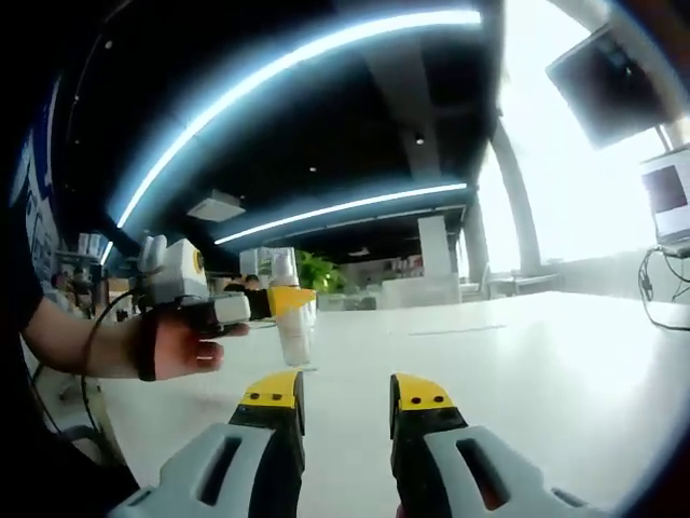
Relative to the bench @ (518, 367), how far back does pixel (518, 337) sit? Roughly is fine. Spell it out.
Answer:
one hundred twenty-three millimetres
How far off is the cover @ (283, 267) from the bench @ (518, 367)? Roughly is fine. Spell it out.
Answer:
three hundred nineteen millimetres
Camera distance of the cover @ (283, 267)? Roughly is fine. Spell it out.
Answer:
two hundred thirty-one millimetres
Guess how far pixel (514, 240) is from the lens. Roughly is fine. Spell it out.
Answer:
two thousand two hundred seventy-five millimetres
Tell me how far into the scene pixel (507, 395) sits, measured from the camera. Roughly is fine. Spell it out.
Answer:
one hundred sixty-nine millimetres
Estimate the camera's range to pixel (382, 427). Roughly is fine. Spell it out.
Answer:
one hundred sixty-five millimetres
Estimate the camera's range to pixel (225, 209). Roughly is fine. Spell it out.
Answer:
three thousand seven hundred twenty-seven millimetres
